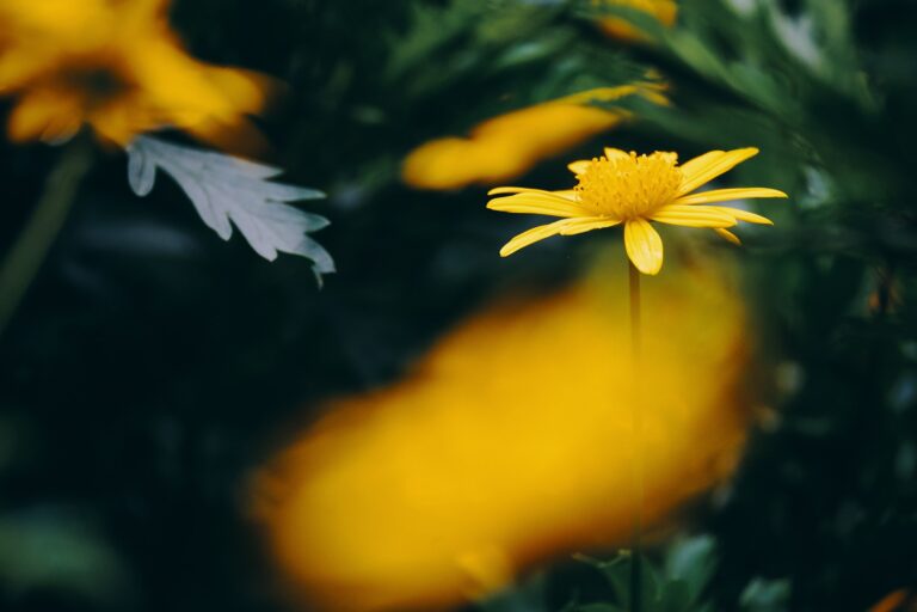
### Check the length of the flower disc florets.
Approx. 1.8 cm

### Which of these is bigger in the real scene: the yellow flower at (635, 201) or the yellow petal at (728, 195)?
The yellow flower

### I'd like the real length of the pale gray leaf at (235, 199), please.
Approx. 4.1 cm

